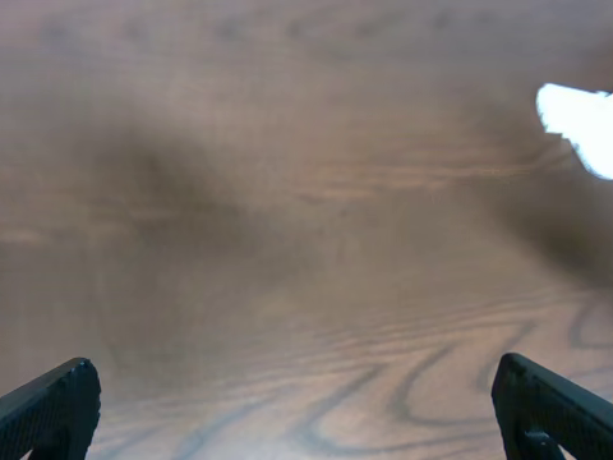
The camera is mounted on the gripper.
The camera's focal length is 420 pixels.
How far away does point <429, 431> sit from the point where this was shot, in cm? Depth: 40 centimeters.
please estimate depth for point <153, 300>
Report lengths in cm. That's 38 centimeters.
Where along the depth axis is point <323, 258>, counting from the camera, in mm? About 437 millimeters.
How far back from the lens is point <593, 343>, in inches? I'd estimate 19 inches.
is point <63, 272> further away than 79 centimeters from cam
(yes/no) no
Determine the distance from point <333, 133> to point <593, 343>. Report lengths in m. Looks like 0.39 meters.
